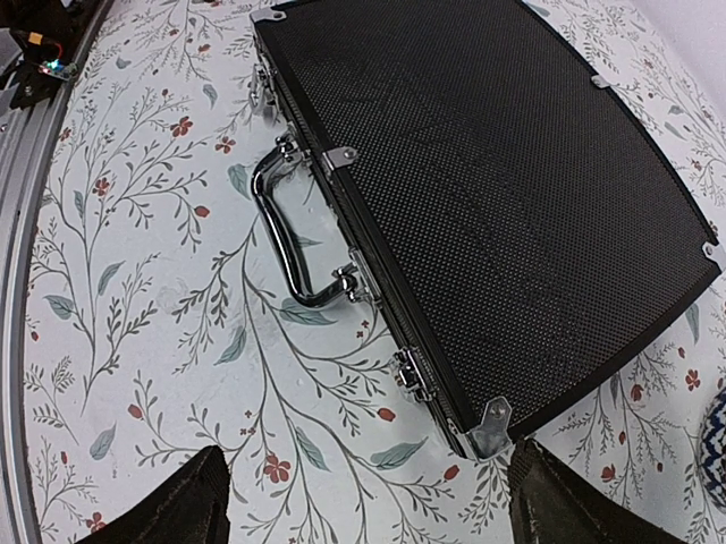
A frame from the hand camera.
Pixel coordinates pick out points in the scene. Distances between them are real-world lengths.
Query: Between the spot at pixel (611, 193) and the spot at pixel (339, 436), how far is it? A rough figure will do.
Result: 197 mm
Query: How far from the camera would you say the spot at pixel (264, 41) is? A rough figure will do.
Result: 207 mm
Query: Please estimate how far the spot at pixel (114, 254) lies from the spot at pixel (613, 302). A rough figure will do.
Result: 296 mm
Query: What's the distance to the spot at pixel (304, 215) from the camera position? A rough figure will do.
Result: 235 mm
Query: Please tell me the depth of the spot at pixel (114, 254) as seen from the camera. A rough figure will do.
Result: 223 mm
Query: From this vantage point, how far off is the spot at pixel (339, 436)? A rough figure will do.
Result: 193 mm
Query: How do the spot at pixel (608, 58) and the spot at pixel (613, 302) compare, which is closer to the camera?
Result: The spot at pixel (613, 302)
